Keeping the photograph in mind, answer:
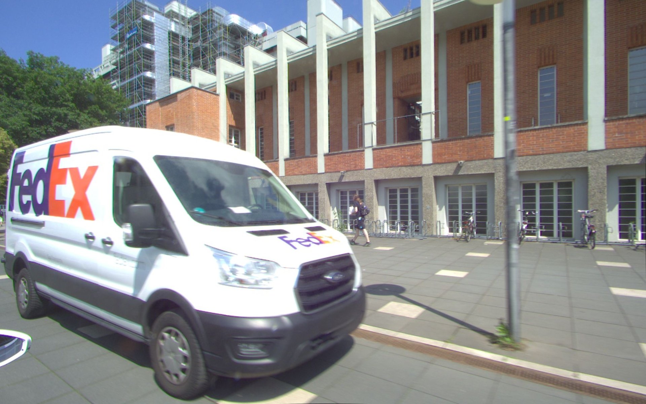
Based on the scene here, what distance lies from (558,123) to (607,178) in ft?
12.1

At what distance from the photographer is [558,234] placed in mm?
12825

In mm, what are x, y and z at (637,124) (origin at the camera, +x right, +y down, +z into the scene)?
(10294, -2643, 10842)

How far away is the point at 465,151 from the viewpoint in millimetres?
13902

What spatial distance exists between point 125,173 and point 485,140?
44.0 ft

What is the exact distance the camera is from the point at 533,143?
40.8 feet

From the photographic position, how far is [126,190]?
3474mm

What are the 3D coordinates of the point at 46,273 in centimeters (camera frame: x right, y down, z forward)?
(-349, 79, 416)

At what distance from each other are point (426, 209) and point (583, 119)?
7.19m

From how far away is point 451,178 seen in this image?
14.8 m

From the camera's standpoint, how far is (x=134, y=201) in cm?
351

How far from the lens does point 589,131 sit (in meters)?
11.5

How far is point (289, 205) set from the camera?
421cm

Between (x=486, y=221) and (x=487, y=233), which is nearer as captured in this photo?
(x=487, y=233)

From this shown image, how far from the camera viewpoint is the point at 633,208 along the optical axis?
11.6 metres

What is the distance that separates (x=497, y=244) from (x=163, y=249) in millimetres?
11537

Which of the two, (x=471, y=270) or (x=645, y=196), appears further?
(x=645, y=196)

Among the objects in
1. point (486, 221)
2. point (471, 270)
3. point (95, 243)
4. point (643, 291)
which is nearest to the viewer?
point (95, 243)

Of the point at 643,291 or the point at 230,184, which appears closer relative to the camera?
the point at 230,184

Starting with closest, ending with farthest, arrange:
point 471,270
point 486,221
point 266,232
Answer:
point 266,232 < point 471,270 < point 486,221

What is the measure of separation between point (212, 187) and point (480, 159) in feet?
40.1

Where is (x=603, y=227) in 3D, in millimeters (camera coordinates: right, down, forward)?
(9653, 634, 11373)

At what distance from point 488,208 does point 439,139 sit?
3.47 m
